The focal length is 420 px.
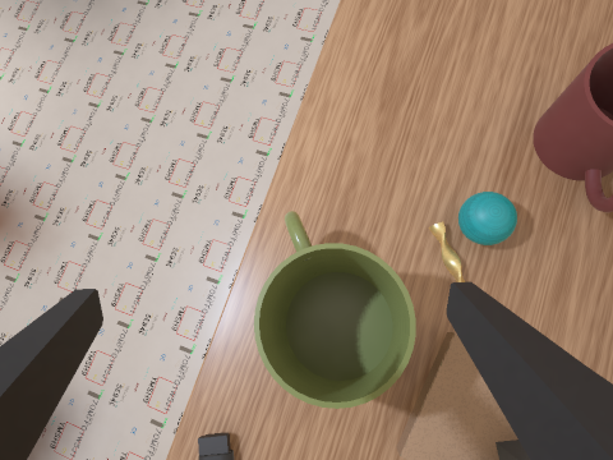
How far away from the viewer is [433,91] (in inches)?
14.45

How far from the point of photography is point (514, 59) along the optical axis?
1.201ft

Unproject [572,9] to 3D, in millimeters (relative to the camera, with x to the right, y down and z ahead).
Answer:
(229, -190, 371)

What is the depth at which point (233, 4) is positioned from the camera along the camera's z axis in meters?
1.260

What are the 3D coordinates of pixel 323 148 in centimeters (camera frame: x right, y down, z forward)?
(1.4, -7.0, 36.5)

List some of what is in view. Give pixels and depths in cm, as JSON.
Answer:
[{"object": "box", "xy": [454, 412], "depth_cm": 28.5}, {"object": "ball", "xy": [487, 217], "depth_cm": 29.9}, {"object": "mug", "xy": [333, 322], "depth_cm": 32.7}]

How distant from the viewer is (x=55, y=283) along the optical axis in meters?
1.113

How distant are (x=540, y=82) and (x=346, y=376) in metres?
0.288

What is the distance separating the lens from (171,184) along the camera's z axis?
1.144 metres

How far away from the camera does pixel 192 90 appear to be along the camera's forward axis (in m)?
1.206

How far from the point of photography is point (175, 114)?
3.916 ft

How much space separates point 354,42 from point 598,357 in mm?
318

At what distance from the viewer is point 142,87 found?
1226mm

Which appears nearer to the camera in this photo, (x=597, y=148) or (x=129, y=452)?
(x=597, y=148)

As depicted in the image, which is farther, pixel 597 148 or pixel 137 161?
pixel 137 161

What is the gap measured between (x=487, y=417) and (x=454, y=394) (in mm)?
24

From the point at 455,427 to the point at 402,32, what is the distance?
325mm
